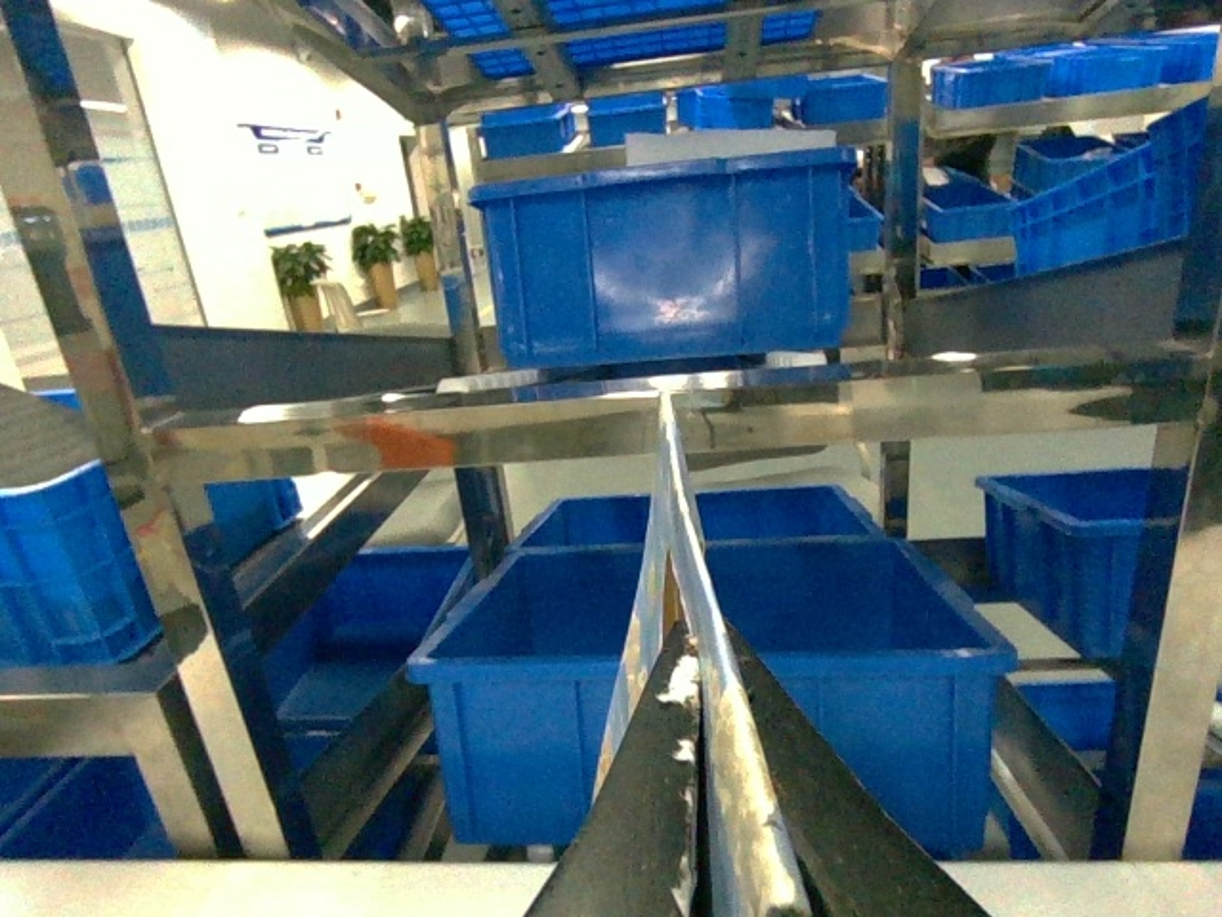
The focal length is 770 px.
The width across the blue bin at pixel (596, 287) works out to 17.0 cm.
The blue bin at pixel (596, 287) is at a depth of 71.1 cm.
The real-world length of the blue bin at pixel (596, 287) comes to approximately 32.6 cm.
